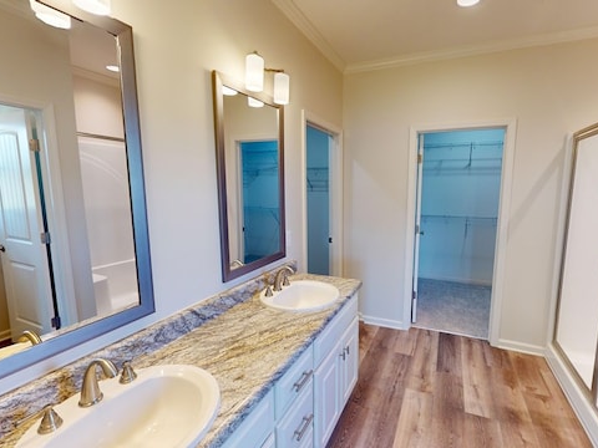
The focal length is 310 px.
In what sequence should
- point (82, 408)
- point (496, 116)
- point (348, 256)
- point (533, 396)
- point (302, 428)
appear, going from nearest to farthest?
point (82, 408)
point (302, 428)
point (533, 396)
point (496, 116)
point (348, 256)

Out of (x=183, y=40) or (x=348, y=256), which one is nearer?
(x=183, y=40)

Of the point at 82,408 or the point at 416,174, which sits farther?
the point at 416,174

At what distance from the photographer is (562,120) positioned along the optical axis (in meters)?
2.27

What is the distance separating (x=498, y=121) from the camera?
2464 millimetres

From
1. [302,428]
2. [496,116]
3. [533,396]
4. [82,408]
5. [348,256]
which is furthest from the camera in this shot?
[348,256]

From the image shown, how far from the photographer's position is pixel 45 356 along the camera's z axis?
103 cm

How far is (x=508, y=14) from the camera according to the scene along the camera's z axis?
1.99 meters

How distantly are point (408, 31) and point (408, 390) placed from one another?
2.71 metres

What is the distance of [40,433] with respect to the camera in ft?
2.93

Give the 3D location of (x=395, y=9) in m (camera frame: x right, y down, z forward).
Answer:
(0.66, -1.44, 2.02)

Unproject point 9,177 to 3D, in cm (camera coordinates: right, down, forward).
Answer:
(-81, -13, 98)

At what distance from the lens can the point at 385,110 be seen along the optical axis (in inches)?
115

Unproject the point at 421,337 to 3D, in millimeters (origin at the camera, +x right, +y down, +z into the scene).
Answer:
(1220, 1120, 2930)

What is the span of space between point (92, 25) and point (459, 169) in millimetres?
4475

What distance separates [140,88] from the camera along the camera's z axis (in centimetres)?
126

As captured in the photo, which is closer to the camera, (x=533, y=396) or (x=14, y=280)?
(x=14, y=280)

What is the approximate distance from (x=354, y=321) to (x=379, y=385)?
669 mm

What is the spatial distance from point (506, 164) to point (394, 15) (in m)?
1.51

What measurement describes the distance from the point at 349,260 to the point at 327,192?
3.58 ft

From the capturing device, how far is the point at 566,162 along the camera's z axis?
227 cm

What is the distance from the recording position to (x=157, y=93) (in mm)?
1327

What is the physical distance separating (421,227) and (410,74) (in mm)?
2700
